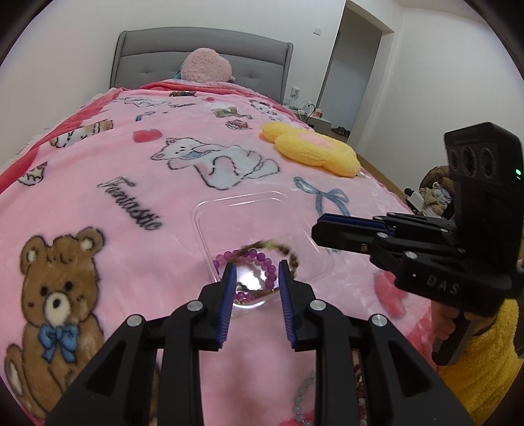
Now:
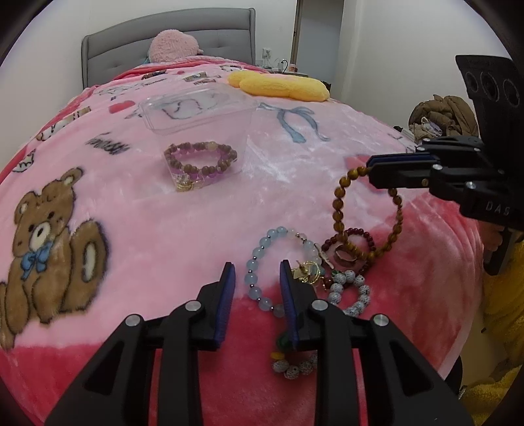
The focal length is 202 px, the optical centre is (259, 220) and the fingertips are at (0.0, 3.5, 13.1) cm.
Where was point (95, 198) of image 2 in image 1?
[127, 295]
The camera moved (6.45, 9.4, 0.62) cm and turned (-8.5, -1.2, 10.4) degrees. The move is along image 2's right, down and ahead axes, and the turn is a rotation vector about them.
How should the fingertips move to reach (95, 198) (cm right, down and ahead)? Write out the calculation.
In image 1: (127, 295)
Lens distortion: too large to triangulate
Estimated depth ≈ 16.1 cm
Right of the camera ≈ -17.4 cm
Down from the camera ≈ -2.4 cm
From the fingertips = (right, down, depth) − fingertips = (-17.4, -2.4, 16.1) − (0.0, 3.5, 13.1) = (-17.4, -5.9, 3.0) cm
Would the fingertips close on that exact spot? no
